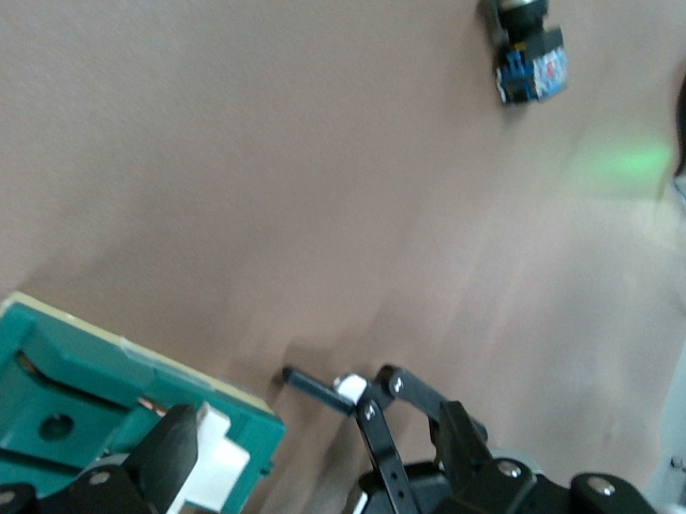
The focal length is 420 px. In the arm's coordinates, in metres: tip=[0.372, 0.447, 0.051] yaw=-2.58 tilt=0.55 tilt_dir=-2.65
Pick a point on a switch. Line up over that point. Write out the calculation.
Switch: at (119, 418)
Going straight down, the gripper lands at: (264, 361)
Offset right in the picture ≈ -0.068 m
Offset up in the picture ≈ 0.013 m (measured in the arm's xy plane; from this camera angle, the point appears below the landing spot)
Picture right, in the arm's axes = (cos(yaw), sin(yaw)) = (cos(-2.58), sin(-2.58)) = (-0.846, -0.533)
Picture up, in the arm's axes = (-sin(yaw), cos(yaw)) = (0.533, -0.846)
Move = offset right × picture right + offset up × picture up = -0.068 × (-0.846, -0.533) + 0.013 × (0.533, -0.846) = (0.064, 0.025) m
New position = tip + move = (0.372, 0.447) + (0.064, 0.025) = (0.436, 0.472) m
Distance to move = √(0.064² + 0.025²) = 0.069 m
Lined up already (within 0.02 m)? 0.069 ≥ 0.02, so no
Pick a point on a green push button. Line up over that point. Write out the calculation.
Green push button: at (526, 60)
Going straight down, the gripper lands at: (264, 361)
Offset right in the picture ≈ 0.174 m
Offset up in the picture ≈ 0.167 m
Picture right, in the arm's axes = (cos(yaw), sin(yaw)) = (cos(-2.58), sin(-2.58)) = (-0.846, -0.533)
Picture up, in the arm's axes = (-sin(yaw), cos(yaw)) = (0.533, -0.846)
Move = offset right × picture right + offset up × picture up = 0.174 × (-0.846, -0.533) + 0.167 × (0.533, -0.846) = (-0.058, -0.234) m
New position = tip + move = (0.372, 0.447) + (-0.058, -0.234) = (0.314, 0.213) m
Distance to move = √((-0.058)² + (-0.234)²) = 0.241 m
Lined up already (within 0.02 m)? 0.241 ≥ 0.02, so no
